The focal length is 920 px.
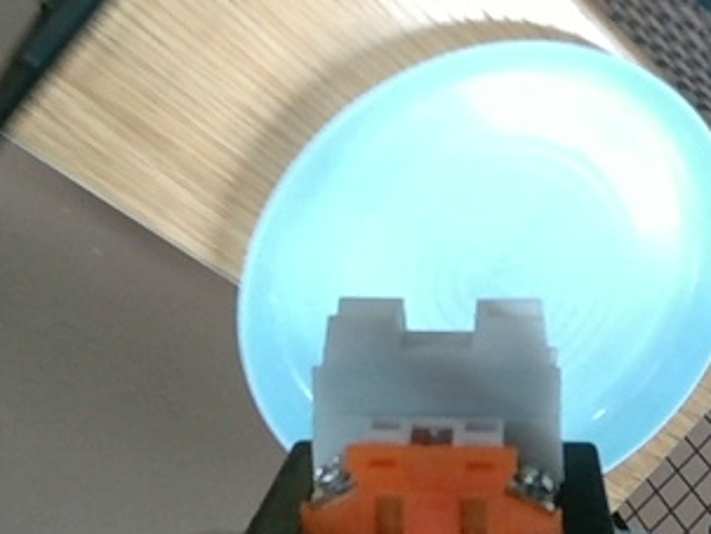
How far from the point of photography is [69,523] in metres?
0.53

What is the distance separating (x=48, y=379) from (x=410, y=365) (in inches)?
15.36

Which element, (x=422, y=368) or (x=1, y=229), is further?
(x=1, y=229)

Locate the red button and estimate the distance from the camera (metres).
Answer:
(436, 483), 0.135 metres

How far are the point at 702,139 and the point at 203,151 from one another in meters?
0.17

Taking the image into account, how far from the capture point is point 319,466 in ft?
0.48

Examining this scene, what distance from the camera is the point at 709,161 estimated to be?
0.30m

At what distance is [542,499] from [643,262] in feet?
0.69

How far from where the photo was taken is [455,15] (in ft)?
0.94

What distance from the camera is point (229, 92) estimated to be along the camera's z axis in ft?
0.94

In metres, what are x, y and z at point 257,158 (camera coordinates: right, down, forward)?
(-0.030, -0.035, 0.297)

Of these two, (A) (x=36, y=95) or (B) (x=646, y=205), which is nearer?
(A) (x=36, y=95)

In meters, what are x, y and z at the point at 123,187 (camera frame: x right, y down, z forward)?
(-0.070, -0.026, 0.296)

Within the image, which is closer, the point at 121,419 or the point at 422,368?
the point at 422,368

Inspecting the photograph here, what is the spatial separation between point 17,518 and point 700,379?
0.37m

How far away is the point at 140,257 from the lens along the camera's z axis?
47.6 cm

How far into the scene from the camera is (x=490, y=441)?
13.6 centimetres

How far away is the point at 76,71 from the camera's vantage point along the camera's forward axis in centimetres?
27.8
